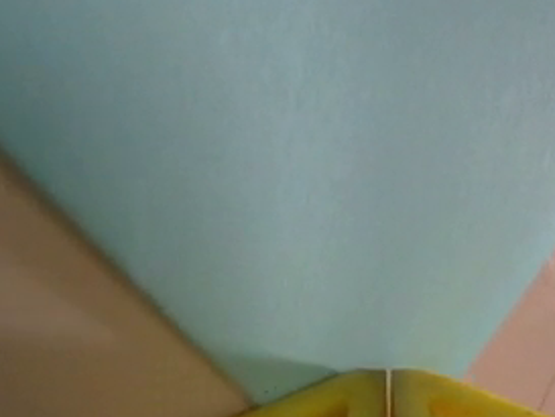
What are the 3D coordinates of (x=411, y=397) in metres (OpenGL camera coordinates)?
(0.014, -0.019, -0.084)

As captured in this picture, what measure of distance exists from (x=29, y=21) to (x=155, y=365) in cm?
3.3

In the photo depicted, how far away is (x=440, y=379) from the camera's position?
8.8cm

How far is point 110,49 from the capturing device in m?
0.062

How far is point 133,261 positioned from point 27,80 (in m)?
0.018

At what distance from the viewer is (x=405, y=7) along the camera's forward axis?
0.078 metres

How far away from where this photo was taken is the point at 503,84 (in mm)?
92

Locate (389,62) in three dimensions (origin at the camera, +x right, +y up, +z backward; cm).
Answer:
(1.1, 1.5, -8.0)

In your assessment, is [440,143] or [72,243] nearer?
[72,243]

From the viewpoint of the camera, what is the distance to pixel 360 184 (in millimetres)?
83

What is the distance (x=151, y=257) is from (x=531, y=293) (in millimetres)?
64

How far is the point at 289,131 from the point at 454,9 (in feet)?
0.078

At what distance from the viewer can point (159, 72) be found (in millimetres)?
65

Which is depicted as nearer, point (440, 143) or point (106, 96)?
point (106, 96)

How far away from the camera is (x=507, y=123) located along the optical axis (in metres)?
0.096

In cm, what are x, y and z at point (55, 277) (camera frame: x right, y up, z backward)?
(-1.7, -0.5, -6.6)

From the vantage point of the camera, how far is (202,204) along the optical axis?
2.84 inches

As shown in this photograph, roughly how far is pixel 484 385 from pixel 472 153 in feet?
0.123

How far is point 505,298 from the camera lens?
0.109 m
